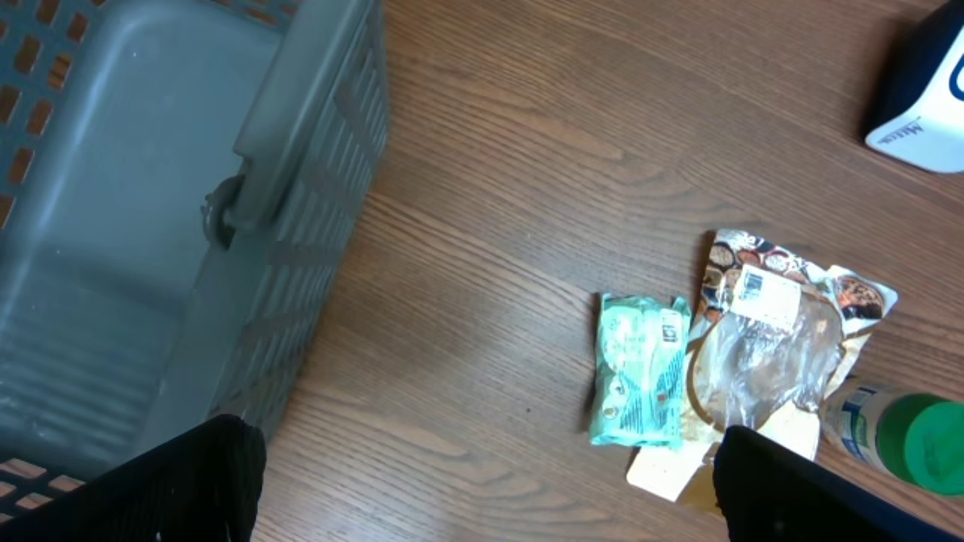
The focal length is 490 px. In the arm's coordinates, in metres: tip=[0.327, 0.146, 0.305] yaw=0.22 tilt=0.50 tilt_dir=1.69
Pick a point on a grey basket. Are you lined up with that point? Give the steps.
Grey basket: pixel (196, 107)
Spot straight below the gripper: (460, 328)
Offset right in the picture ≈ -0.211 m
Offset up in the picture ≈ 0.172 m
Picture right, in the arm's axes = (cos(yaw), sin(yaw)) = (cos(0.22), sin(0.22)) = (0.976, 0.218)
Picture up, in the arm's axes = (-sin(yaw), cos(yaw)) = (-0.218, 0.976)
Move = offset right × picture right + offset up × picture up = -0.211 × (0.976, 0.218) + 0.172 × (-0.218, 0.976) = (-0.243, 0.122) m
Goal = tip + move = (0.327, 0.146) + (-0.243, 0.122) = (0.084, 0.268) m
Distance to move = √((-0.243)² + 0.122²) = 0.272 m
Lined up (within 0.02 m)? 0.272 ≥ 0.02, so no
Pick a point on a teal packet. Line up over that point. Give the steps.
Teal packet: pixel (643, 325)
Spot straight below the gripper: (460, 328)
Offset right in the picture ≈ 0.145 m
Offset up in the picture ≈ 0.004 m
Picture right, in the arm's axes = (cos(yaw), sin(yaw)) = (cos(0.22), sin(0.22)) = (0.976, 0.218)
Picture up, in the arm's axes = (-sin(yaw), cos(yaw)) = (-0.218, 0.976)
Move = offset right × picture right + offset up × picture up = 0.145 × (0.976, 0.218) + 0.004 × (-0.218, 0.976) = (0.141, 0.036) m
Goal = tip + move = (0.327, 0.146) + (0.141, 0.036) = (0.468, 0.182) m
Distance to move = √(0.141² + 0.036²) = 0.146 m
Lined up to begin with (within 0.02 m)? 0.146 ≥ 0.02, so no
